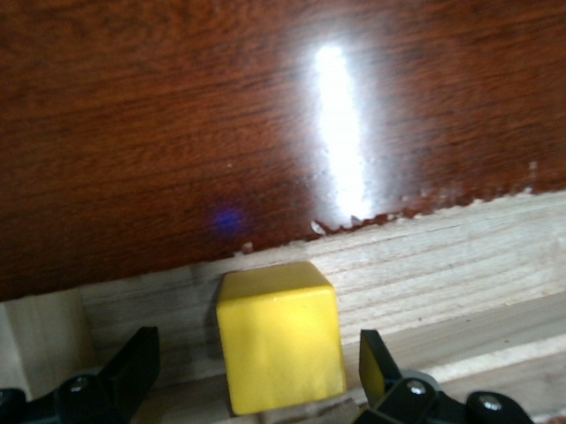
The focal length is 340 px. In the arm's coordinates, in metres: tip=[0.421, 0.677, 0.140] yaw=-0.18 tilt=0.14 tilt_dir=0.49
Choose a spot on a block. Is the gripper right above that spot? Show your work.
Block: pixel (280, 334)
Going straight down, the gripper lands at: (262, 337)
Offset right in the image ≈ 0.006 m
Offset up in the image ≈ 0.011 m
Image right, in the arm's axes = (cos(yaw), sin(yaw)) = (cos(-0.18), sin(-0.18)) = (0.984, -0.179)
Image up, in the arm's axes = (-sin(yaw), cos(yaw)) = (0.179, 0.984)
Move = offset right × image right + offset up × image up = 0.006 × (0.984, -0.179) + 0.011 × (0.179, 0.984) = (0.008, 0.010) m
New position = tip + move = (0.421, 0.677) + (0.008, 0.010) = (0.429, 0.687) m
Distance to move = √(0.008² + 0.010²) = 0.013 m
Lined up (within 0.02 m)? 0.013 < 0.02, so yes
